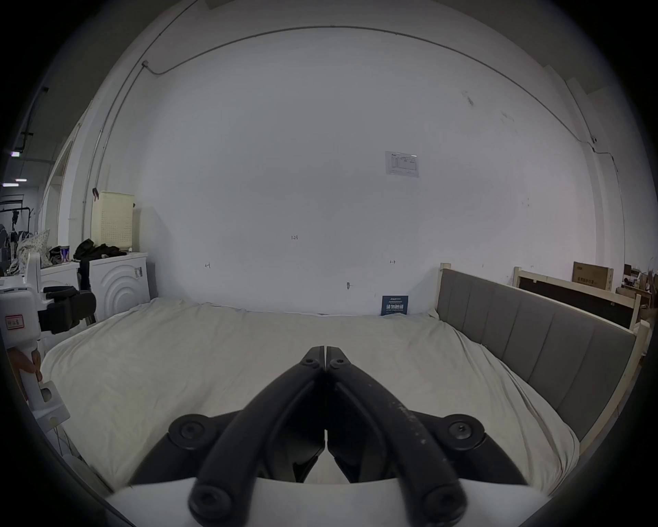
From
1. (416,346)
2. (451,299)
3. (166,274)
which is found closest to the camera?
(416,346)

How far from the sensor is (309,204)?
1.145 meters

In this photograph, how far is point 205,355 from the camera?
592 millimetres

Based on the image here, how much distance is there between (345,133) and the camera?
3.548 ft

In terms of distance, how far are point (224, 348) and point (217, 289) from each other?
68.6 centimetres

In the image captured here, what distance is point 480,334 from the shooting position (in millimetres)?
630

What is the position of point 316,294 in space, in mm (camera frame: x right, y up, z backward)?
(-83, -187, -1202)

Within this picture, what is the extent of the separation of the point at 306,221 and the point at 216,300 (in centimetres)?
84.8

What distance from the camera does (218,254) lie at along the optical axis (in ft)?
3.929

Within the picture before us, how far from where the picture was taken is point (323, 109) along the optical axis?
3.478ft

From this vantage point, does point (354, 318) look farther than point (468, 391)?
Yes

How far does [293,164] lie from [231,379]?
1179 mm

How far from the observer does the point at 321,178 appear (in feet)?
3.690

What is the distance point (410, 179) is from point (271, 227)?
938 millimetres

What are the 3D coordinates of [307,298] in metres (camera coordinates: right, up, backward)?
(-0.137, -0.217, -1.206)

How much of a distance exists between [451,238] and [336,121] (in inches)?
43.14

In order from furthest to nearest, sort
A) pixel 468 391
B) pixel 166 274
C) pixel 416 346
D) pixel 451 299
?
pixel 166 274 → pixel 451 299 → pixel 416 346 → pixel 468 391

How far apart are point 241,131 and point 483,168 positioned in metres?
1.830

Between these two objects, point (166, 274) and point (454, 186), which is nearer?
point (454, 186)

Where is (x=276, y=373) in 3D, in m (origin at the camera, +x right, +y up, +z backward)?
(-0.177, -0.363, -0.564)

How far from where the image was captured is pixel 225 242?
1186 mm

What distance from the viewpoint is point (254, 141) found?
110.1 cm

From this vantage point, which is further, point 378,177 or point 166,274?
point 166,274
